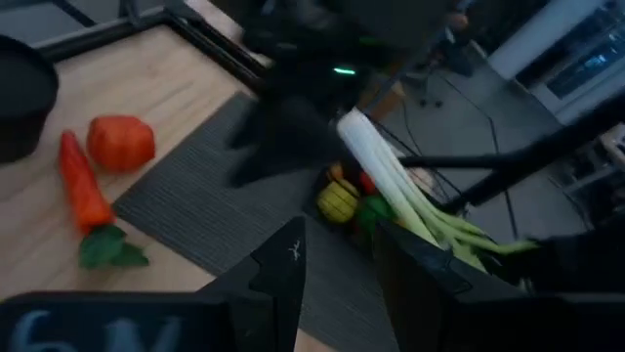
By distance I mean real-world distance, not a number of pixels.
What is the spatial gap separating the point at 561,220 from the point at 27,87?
15.823ft

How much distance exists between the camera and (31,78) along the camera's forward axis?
1.104 ft

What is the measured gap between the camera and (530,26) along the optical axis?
4589mm

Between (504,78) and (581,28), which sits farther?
(504,78)

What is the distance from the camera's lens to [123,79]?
511 mm

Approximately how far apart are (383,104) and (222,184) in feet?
7.558

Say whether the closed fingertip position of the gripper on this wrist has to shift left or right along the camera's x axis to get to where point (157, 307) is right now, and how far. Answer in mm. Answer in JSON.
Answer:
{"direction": "left", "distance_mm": 27}

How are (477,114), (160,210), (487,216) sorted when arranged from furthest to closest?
(477,114)
(487,216)
(160,210)

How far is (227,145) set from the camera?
21.59 inches

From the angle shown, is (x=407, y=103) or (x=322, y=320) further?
(x=407, y=103)

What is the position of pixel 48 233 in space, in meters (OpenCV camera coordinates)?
(-0.290, 0.059, 0.340)

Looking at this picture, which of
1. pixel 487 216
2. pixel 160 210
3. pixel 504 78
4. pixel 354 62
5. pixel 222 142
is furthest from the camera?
pixel 504 78

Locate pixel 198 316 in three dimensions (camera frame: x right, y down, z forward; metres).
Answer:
(-0.013, 0.015, 0.034)

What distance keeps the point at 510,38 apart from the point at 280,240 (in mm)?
5986

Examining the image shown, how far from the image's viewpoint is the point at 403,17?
0.195 m

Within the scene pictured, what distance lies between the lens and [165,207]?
427 millimetres

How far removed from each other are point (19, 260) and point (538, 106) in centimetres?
654.0

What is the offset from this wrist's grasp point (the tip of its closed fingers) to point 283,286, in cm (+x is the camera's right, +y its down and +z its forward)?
(-1.6, 0.3, -4.6)

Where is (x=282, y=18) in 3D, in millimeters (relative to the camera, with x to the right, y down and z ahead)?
(-24, -120, 234)

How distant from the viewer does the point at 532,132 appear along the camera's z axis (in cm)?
488.4

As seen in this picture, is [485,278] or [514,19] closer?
[485,278]

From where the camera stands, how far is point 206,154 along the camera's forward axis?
51.5cm

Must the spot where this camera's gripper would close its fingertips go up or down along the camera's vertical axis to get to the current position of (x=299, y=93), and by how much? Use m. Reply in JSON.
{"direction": "up", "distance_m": 0.093}

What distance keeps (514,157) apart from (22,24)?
2.090m

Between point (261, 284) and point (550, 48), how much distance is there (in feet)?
20.389

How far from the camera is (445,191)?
72.3 cm

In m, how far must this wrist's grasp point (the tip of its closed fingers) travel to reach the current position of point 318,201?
0.464
